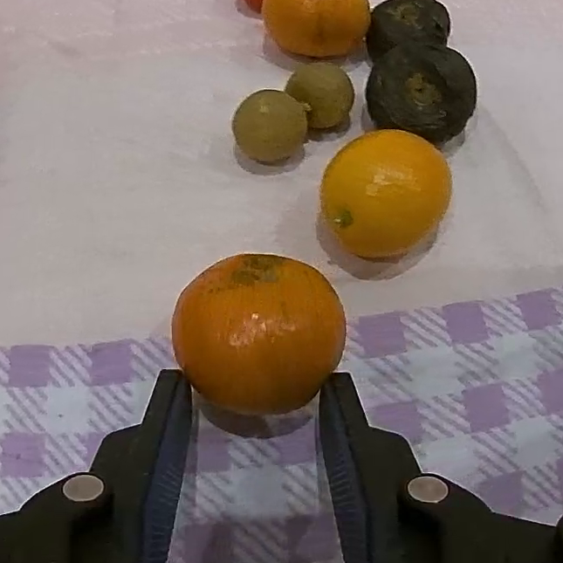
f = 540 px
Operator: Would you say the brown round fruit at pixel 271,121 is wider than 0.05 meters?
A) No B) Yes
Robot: A)
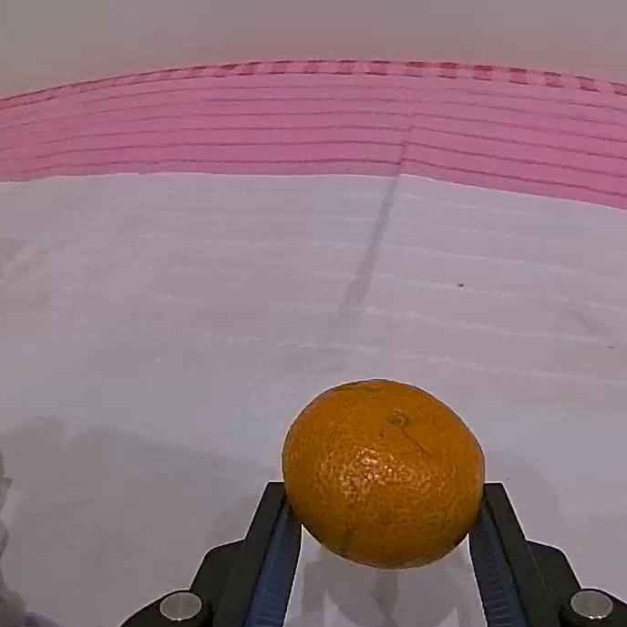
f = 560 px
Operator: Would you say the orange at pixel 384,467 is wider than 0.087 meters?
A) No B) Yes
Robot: A)
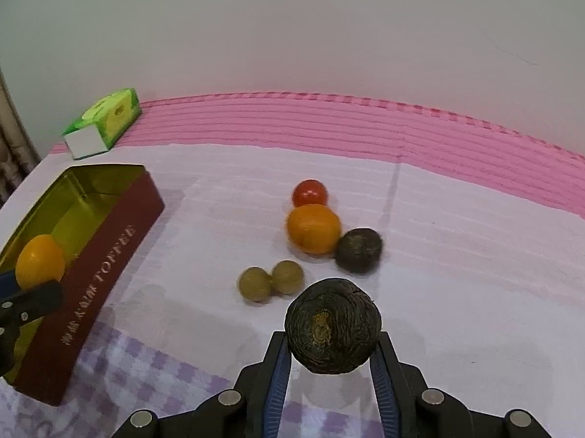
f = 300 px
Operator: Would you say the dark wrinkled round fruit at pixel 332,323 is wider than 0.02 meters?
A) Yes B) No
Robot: A)
